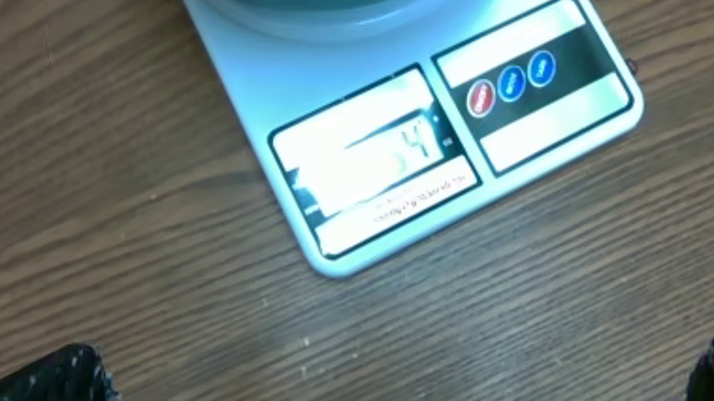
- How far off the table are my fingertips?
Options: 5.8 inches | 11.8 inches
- 5.8 inches
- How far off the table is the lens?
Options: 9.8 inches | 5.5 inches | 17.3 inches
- 9.8 inches
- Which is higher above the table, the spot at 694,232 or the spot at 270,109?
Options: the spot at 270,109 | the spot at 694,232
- the spot at 270,109
